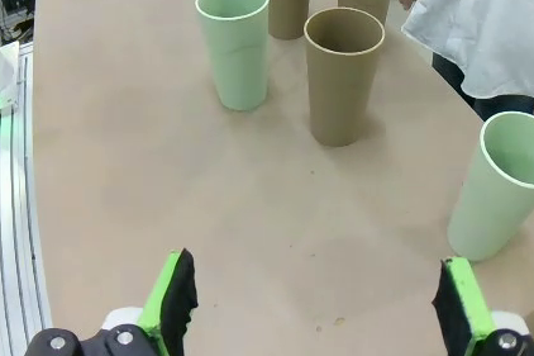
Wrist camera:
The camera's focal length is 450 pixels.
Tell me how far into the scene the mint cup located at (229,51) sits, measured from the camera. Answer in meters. 0.534
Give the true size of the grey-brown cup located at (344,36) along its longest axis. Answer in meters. 0.168
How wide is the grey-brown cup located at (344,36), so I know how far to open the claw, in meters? 0.071
